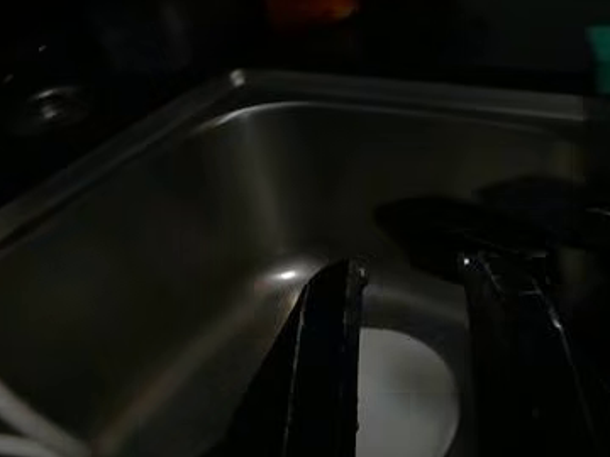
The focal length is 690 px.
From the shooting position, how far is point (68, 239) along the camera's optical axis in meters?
0.48

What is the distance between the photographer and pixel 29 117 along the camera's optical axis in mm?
521

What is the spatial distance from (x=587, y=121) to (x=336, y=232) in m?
0.23

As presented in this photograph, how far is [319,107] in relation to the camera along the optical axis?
550mm

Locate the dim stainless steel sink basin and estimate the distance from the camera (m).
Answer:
(239,205), 0.582 m

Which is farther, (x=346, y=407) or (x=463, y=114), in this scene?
(x=463, y=114)

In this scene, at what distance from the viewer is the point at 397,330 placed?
550mm

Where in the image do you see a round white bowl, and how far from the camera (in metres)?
(399,410), 0.488 metres

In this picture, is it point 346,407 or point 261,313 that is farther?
point 261,313

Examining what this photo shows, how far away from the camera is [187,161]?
1.784 feet

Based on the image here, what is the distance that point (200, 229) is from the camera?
0.56m

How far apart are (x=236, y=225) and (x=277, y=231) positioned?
0.04m

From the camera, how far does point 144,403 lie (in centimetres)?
53.0

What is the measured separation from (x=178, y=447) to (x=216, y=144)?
23.2cm

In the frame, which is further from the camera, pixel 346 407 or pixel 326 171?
pixel 326 171

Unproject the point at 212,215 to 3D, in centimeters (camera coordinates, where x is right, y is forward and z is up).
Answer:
(-7.4, 56.6, 1.1)

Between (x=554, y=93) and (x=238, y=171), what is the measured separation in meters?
0.26

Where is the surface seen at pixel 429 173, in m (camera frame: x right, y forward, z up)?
(0.095, 0.519, 0.042)

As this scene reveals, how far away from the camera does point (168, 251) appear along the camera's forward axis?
540 mm
